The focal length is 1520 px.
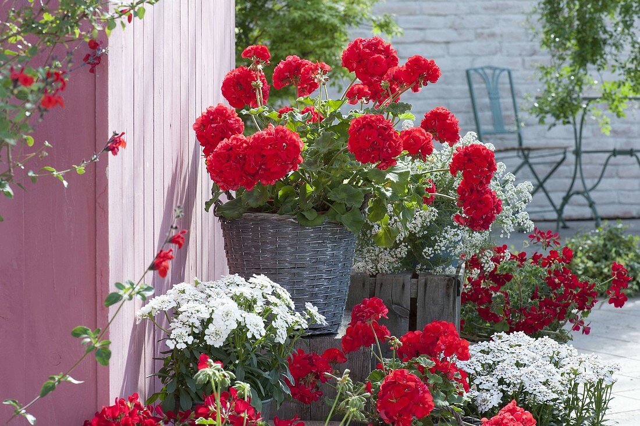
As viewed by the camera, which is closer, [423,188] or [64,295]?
[64,295]

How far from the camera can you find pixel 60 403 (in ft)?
8.80

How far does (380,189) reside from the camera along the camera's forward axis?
3803 millimetres

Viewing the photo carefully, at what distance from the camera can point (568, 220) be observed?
13.6 m

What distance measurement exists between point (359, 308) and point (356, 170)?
17.7 inches

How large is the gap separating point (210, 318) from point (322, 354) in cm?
96

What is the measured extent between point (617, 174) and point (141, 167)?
10.9 metres

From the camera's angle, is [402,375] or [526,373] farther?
[526,373]

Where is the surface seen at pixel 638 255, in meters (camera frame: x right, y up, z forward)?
(1.87, -0.25, 8.94)

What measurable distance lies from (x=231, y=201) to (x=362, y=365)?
54 cm

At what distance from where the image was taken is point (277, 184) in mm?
3857

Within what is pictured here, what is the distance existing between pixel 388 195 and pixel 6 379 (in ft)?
4.41

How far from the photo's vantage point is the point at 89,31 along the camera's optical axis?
2.43m

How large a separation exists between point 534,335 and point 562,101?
4826 millimetres

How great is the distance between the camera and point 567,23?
9844 mm

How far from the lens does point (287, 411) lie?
155 inches

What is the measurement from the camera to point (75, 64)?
262cm

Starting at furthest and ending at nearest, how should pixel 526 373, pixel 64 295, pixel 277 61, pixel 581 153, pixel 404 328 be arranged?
pixel 581 153 > pixel 277 61 > pixel 404 328 > pixel 526 373 > pixel 64 295

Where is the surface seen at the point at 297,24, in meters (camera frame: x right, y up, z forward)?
(-0.15, 1.24, 9.97)

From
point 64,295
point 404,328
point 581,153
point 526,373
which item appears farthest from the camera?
point 581,153

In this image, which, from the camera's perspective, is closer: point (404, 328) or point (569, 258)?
point (404, 328)

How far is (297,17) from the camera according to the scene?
31.6 ft

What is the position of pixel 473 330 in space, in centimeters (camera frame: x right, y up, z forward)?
(57, -44, 563)
